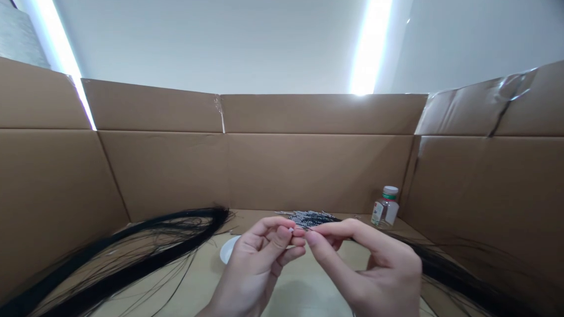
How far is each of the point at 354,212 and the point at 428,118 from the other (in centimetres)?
55.0

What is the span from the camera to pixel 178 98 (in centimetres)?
54.2

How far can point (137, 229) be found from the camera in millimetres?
533

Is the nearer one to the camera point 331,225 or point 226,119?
point 331,225

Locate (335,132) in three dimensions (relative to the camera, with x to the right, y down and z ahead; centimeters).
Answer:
(21.2, -13.5, 62.2)

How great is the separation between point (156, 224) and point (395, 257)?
2.451 ft

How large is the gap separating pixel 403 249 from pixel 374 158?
1.925 ft

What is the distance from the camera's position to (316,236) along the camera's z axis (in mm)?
140

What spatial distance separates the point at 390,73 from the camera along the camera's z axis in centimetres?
69.7

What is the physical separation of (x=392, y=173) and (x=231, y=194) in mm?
683

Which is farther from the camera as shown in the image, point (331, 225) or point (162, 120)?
point (162, 120)

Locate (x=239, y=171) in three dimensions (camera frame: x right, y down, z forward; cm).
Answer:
(-17.9, 7.3, 64.9)

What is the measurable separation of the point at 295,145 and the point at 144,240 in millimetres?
661

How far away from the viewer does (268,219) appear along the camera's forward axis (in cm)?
18.3

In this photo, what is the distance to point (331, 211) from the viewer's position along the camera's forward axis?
2.228ft

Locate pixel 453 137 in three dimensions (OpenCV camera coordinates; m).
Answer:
(0.511, -0.081, 0.471)

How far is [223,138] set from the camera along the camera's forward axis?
614 mm

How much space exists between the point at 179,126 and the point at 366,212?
887mm

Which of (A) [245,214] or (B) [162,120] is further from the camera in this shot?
(A) [245,214]

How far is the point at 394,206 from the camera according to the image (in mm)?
549

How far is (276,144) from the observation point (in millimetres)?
637
